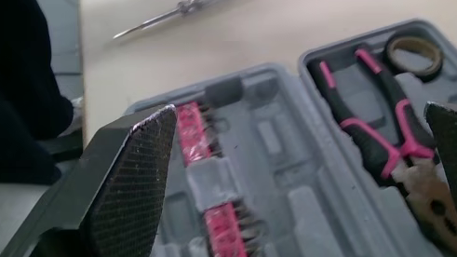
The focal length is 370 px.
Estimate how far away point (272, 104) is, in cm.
26.2
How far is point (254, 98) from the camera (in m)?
0.266
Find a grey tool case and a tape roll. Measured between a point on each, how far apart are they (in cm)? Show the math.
Grey tool case: pixel (342, 241), depth ≈ 20.5 cm
Tape roll: pixel (412, 41), depth ≈ 28.8 cm
Difference across the image ≈ 14.3 cm
Depth difference = 28.8 - 20.5 = 8.3 cm
Distance = sqrt(difference across the image^2 + depth difference^2) = sqrt(14.3^2 + 8.3^2) = 16.5 cm
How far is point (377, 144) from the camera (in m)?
0.230
